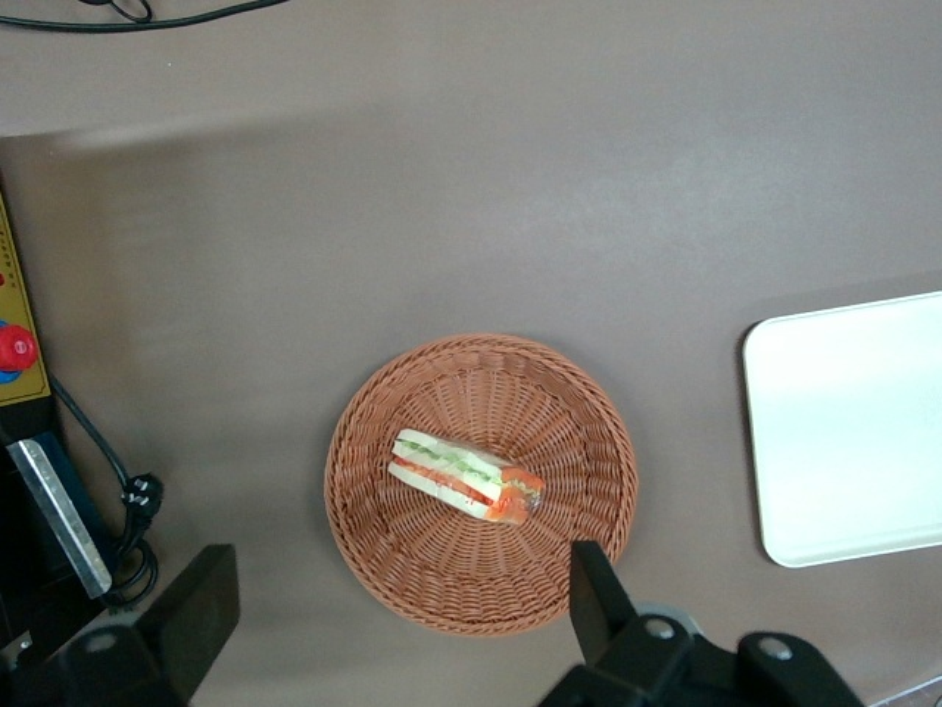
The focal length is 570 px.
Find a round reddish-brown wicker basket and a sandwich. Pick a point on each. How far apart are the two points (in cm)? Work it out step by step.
Round reddish-brown wicker basket: pixel (442, 576), depth ~ 58.4 cm
Sandwich: pixel (465, 475), depth ~ 48.5 cm
Gap in the image plane ~ 12.7 cm
Depth gap = 58.4 - 48.5 = 9.9 cm
Total distance = sqrt(gap in the image plane**2 + depth gap**2) = sqrt(12.7**2 + 9.9**2) = 16.1 cm
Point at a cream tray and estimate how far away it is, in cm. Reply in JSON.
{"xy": [854, 444], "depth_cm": 58.5}
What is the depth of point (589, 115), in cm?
55.2
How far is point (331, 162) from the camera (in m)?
0.555
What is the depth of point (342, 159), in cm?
55.5
